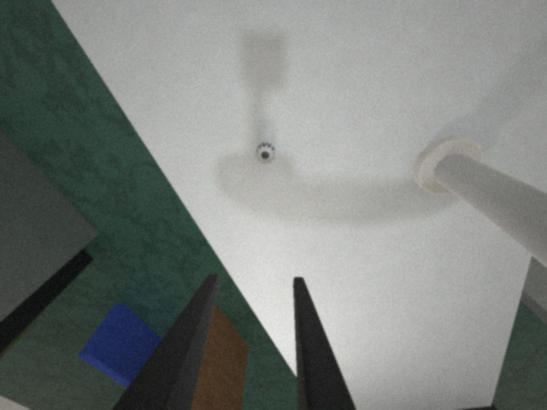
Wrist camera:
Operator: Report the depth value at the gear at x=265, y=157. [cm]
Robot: approx. 34.7 centimeters
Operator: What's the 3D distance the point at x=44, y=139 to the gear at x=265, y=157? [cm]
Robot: approx. 148.5 centimeters
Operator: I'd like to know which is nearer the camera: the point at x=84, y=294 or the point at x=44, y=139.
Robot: the point at x=44, y=139
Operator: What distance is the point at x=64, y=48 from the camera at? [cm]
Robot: approx. 98.0 centimeters
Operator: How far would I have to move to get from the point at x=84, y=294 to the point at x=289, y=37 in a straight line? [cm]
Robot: approx. 237.6 centimeters
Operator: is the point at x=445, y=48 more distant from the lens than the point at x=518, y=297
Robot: nope
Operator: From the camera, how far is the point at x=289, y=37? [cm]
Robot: approx. 28.1 centimeters
